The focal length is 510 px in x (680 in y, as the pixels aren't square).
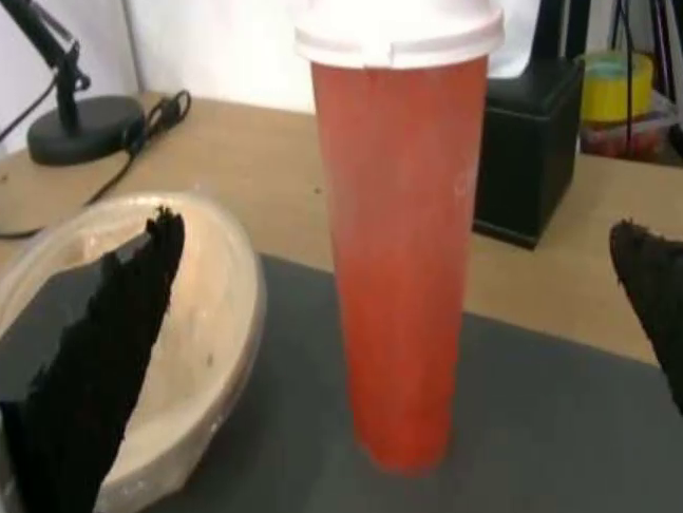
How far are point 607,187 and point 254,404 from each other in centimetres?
38.9

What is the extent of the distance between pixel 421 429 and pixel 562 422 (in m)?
0.086

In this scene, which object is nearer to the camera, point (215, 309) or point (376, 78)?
point (376, 78)

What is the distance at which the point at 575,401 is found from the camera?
28.6 cm

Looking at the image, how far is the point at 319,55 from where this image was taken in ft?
0.643

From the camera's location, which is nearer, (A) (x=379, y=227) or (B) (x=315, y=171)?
(A) (x=379, y=227)

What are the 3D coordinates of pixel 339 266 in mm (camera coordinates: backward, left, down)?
(-238, 1, 3)

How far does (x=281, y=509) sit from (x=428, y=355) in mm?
93

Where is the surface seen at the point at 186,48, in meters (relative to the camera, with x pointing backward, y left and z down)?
(-0.796, 0.243, -0.245)

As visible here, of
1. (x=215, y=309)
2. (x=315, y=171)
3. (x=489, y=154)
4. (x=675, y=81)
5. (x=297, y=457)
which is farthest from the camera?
(x=675, y=81)

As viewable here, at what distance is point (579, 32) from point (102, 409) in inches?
48.44

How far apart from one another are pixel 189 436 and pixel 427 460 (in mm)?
119

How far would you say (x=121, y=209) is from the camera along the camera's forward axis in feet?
1.206

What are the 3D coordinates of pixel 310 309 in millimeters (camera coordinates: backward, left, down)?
(-375, 23, 29)

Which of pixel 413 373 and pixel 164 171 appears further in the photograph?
pixel 164 171

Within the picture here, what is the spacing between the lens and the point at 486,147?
0.421m

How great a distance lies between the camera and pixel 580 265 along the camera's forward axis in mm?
403

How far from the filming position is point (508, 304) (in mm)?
376

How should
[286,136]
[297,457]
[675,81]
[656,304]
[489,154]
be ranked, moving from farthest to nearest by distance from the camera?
[675,81], [286,136], [489,154], [297,457], [656,304]

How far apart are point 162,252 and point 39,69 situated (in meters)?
0.993

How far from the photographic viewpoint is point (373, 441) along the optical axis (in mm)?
264

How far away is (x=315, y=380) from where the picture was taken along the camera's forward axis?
0.313 meters

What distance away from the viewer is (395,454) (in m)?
0.259
